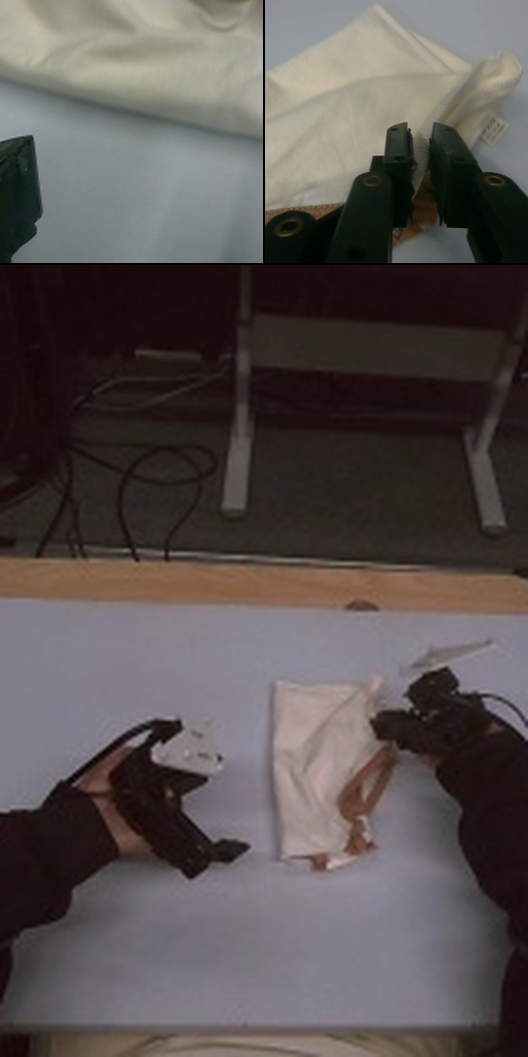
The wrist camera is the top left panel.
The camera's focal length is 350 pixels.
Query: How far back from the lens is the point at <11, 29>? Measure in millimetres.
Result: 209mm
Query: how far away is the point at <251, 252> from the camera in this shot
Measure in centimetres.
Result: 14.3cm
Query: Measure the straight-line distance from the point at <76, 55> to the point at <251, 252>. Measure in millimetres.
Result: 132mm
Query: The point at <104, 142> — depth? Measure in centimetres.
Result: 17.7cm
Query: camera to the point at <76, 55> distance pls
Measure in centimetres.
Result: 19.2cm
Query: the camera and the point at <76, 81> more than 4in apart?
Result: Yep
